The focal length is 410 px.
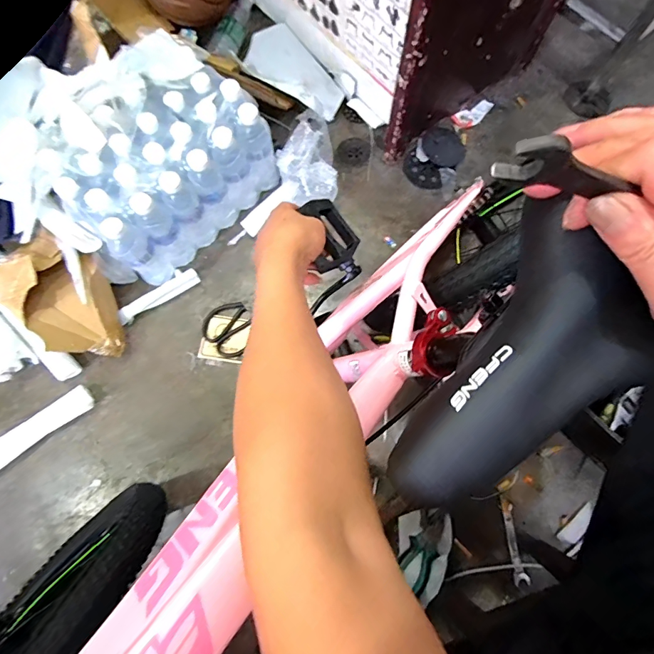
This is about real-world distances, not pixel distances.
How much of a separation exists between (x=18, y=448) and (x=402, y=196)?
0.948m

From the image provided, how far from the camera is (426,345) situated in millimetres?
334

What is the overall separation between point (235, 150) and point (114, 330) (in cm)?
41.8

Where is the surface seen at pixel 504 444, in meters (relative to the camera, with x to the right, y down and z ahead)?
(0.088, 0.059, 0.203)

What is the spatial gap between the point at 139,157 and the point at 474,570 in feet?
3.008

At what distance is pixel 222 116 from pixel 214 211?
0.185m

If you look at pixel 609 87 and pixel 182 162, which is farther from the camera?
pixel 609 87

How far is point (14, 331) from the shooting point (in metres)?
0.806

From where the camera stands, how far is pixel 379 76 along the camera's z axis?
0.867 m

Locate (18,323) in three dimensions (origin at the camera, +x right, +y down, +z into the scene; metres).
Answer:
(-0.601, -0.008, 0.795)

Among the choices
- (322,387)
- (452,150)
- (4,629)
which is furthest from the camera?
(452,150)

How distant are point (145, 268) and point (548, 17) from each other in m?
1.009

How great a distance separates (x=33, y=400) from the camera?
82.0cm

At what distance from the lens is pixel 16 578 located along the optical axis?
0.735 metres

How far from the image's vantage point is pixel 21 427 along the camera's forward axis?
2.638 ft

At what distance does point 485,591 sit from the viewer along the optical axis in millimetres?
716

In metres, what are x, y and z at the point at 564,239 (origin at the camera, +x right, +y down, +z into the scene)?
(0.126, -0.046, 0.217)

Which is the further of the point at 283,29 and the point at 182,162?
the point at 283,29

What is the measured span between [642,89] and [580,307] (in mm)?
1162

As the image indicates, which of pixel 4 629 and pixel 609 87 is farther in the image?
pixel 609 87

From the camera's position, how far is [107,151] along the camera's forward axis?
72.7 cm

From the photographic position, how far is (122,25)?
1.021 metres

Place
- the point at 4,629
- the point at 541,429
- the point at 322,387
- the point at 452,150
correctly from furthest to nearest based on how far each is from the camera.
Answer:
the point at 452,150, the point at 4,629, the point at 322,387, the point at 541,429
